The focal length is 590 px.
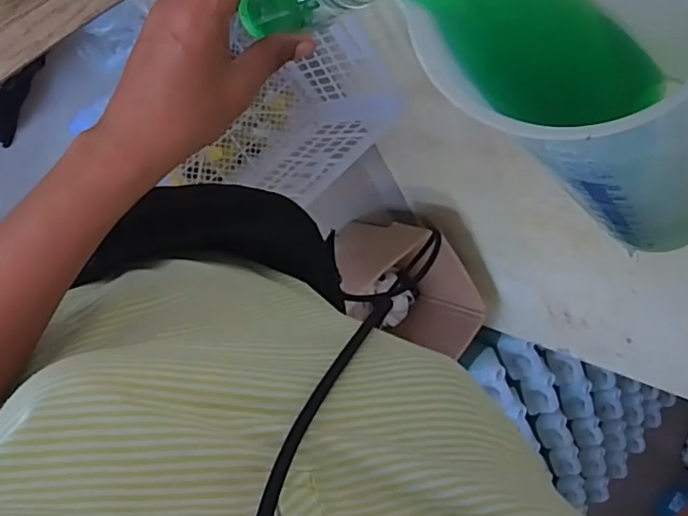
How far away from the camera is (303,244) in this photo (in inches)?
17.89

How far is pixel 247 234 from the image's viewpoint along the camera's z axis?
17.10 inches

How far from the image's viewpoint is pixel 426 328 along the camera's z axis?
1.464 metres

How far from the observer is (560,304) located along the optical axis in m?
1.215

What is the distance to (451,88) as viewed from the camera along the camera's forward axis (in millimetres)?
223
